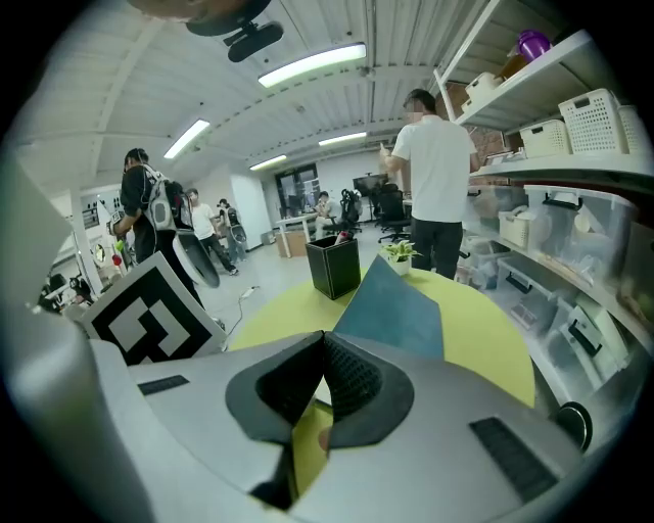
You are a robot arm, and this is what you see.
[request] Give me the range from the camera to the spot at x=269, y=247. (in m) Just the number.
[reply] 4.34
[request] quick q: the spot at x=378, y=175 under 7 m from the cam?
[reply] yes
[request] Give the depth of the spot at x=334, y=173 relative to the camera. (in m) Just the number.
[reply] 4.69
